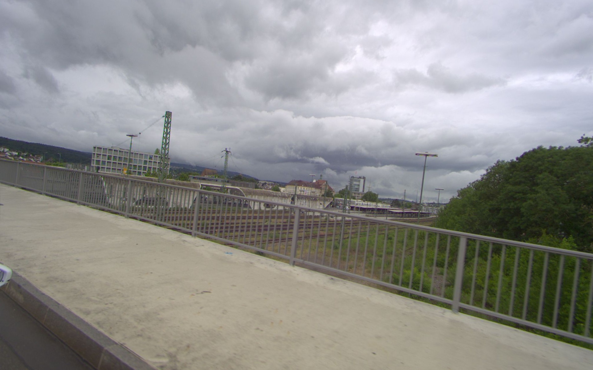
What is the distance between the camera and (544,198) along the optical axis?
111 feet

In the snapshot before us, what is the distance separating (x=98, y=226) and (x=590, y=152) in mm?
52831

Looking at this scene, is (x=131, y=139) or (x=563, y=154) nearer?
(x=131, y=139)

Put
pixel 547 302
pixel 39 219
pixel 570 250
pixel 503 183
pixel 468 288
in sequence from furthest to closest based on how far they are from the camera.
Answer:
pixel 503 183
pixel 468 288
pixel 570 250
pixel 547 302
pixel 39 219

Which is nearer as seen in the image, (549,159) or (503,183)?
(549,159)

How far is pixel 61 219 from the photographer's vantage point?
24.4 feet

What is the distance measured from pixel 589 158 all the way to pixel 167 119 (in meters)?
43.9

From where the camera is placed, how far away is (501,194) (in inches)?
1886

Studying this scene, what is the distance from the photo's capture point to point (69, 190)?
9182 mm

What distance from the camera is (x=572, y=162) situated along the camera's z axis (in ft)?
129

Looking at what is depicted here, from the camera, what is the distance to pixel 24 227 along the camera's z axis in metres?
6.11

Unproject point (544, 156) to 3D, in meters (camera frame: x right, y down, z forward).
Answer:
(34.54, -4.91, 42.70)

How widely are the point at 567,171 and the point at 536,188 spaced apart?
4.57 m

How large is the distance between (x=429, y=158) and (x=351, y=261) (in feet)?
82.3

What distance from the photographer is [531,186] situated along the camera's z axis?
42405 mm

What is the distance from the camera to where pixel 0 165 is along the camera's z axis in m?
12.6

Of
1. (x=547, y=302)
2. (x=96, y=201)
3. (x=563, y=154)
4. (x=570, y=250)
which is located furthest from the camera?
(x=563, y=154)

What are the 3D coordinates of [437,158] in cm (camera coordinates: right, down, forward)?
(1049, -255, 2284)

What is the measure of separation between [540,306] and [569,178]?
20354mm

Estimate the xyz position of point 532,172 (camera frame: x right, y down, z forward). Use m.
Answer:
(33.01, -2.86, 42.80)

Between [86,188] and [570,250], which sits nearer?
[86,188]

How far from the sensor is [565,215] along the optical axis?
32.8 meters

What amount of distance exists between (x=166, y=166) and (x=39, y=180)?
54.6 feet
